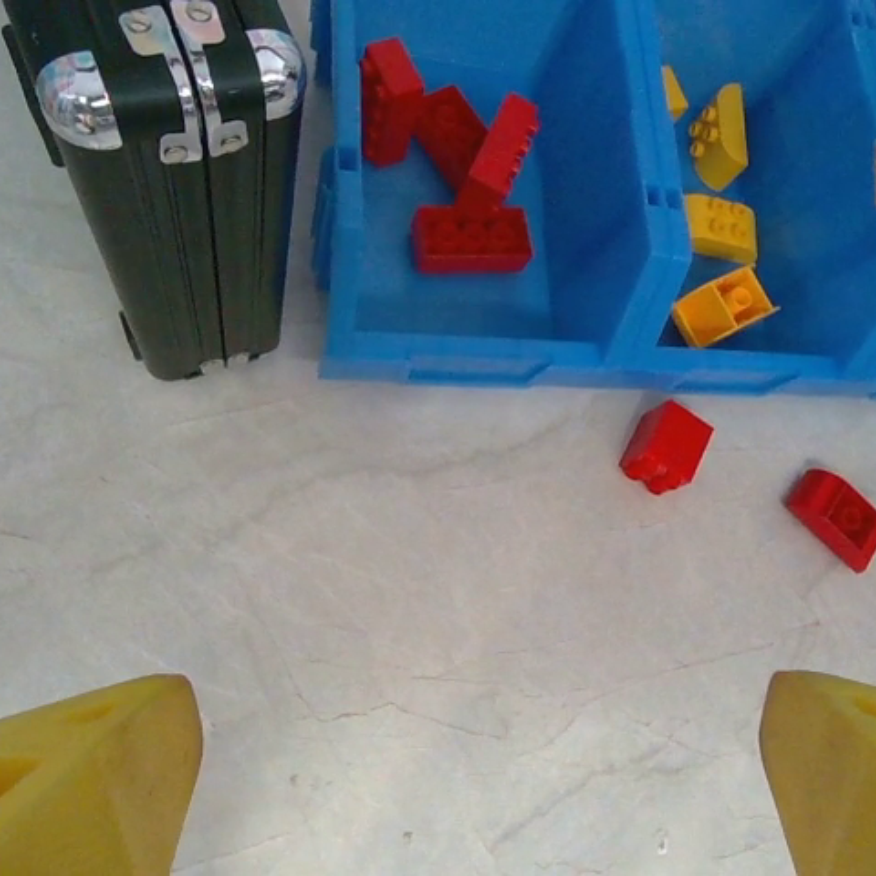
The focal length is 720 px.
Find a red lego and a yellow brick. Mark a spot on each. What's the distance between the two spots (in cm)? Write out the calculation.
Red lego: pixel (838, 515), depth ~ 43.2 cm
Yellow brick: pixel (721, 223), depth ~ 46.1 cm
Gap in the image plane ~ 19.5 cm
Depth gap = 46.1 - 43.2 = 2.9 cm
Straight-line distance = sqrt(gap in the image plane**2 + depth gap**2) = sqrt(19.5**2 + 2.9**2) = 19.7 cm
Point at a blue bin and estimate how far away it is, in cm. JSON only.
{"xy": [834, 72], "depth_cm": 42.0}
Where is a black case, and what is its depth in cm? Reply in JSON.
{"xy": [165, 104], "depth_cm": 17.3}
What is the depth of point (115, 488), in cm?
33.9
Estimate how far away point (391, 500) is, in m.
0.376
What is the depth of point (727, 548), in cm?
42.7
